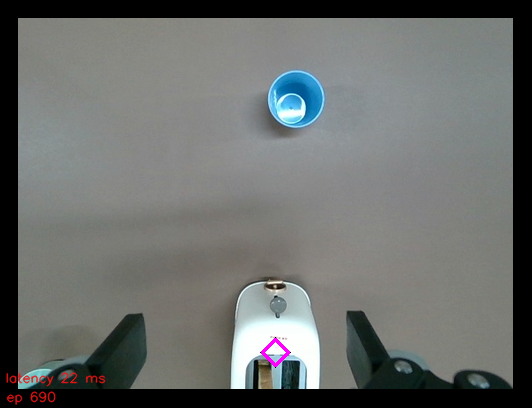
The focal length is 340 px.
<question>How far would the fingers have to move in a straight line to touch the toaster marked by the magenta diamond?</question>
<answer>About 36.8cm.</answer>
